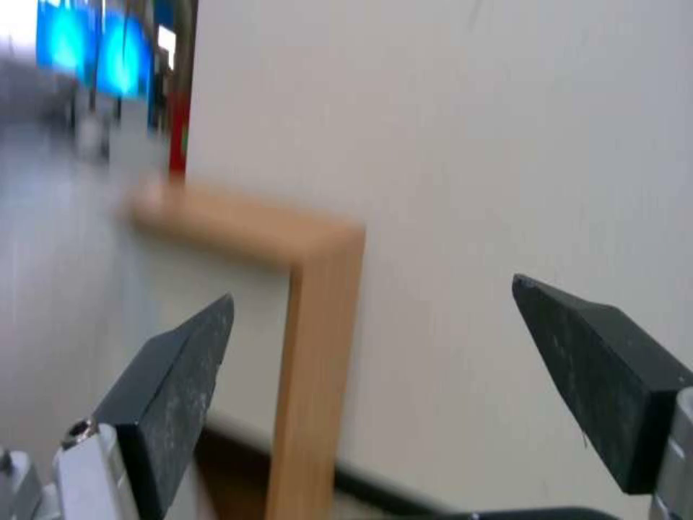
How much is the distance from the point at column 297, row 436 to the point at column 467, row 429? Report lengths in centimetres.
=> 44.9cm
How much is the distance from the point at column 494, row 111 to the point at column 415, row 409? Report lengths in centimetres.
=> 46.6cm
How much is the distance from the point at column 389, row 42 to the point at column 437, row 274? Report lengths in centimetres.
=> 34.5cm
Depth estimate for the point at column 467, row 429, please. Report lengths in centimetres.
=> 71.7cm
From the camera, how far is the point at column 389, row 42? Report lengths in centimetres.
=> 66.8cm
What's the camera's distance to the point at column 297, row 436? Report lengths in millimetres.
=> 403mm
